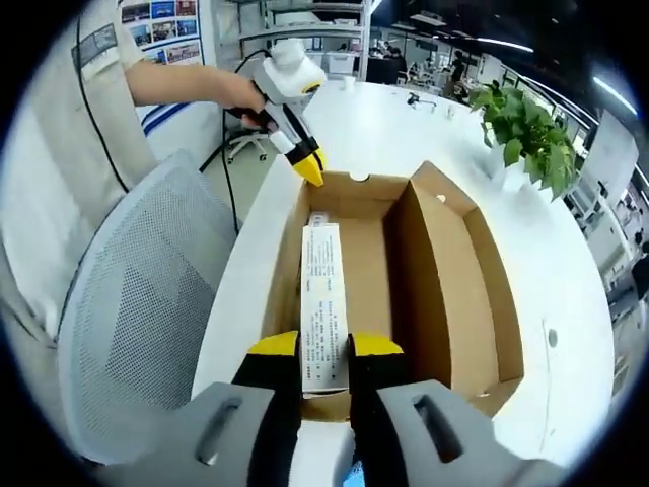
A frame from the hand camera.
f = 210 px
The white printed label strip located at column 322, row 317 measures 2.5 cm across.
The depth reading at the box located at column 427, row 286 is 20.8 cm.
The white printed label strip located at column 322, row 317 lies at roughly 11.5 cm from the camera.
